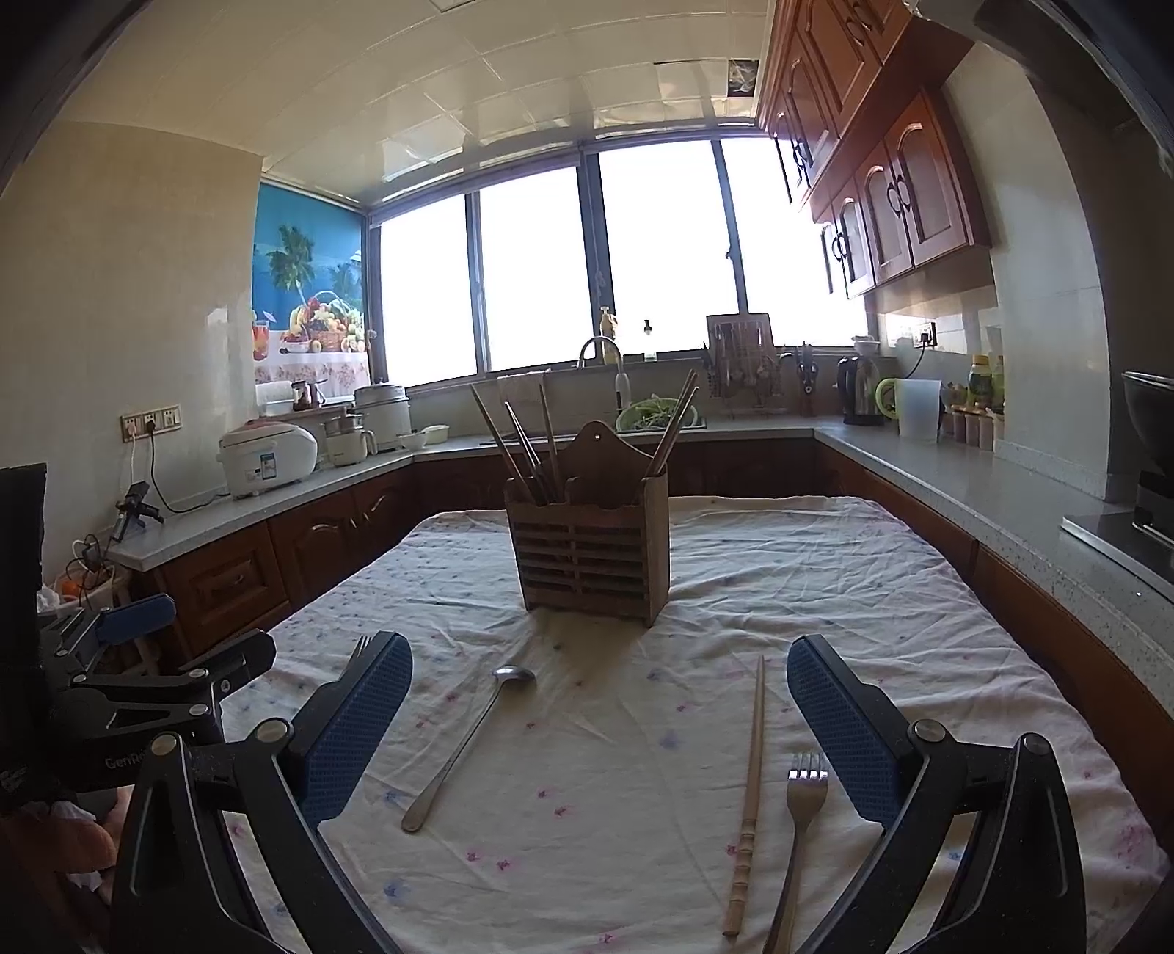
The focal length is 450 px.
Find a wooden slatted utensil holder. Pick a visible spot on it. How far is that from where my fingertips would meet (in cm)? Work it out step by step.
Where the fingertips would meet: at (600, 628), depth ≈ 12.9 cm
Wooden slatted utensil holder: at (593, 551), depth ≈ 41.8 cm
Forward = object depth - fingertip depth = 41.8 - 12.9 = 28.9 cm
Right of the fingertips ≈ -0.4 cm
Down from the fingertips ≈ 0.8 cm
Total distance = √(forward² + right² + down²) = √(28.9² + (-0.4)² + 0.8²) = 28.9 cm
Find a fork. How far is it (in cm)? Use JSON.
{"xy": [808, 776], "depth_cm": 20.0}
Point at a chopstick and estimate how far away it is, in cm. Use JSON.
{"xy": [739, 875], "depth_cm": 15.2}
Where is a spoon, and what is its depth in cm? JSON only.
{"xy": [507, 674], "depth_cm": 34.4}
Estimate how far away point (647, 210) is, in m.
1.89
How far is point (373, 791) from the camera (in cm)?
22.1
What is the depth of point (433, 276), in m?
2.19
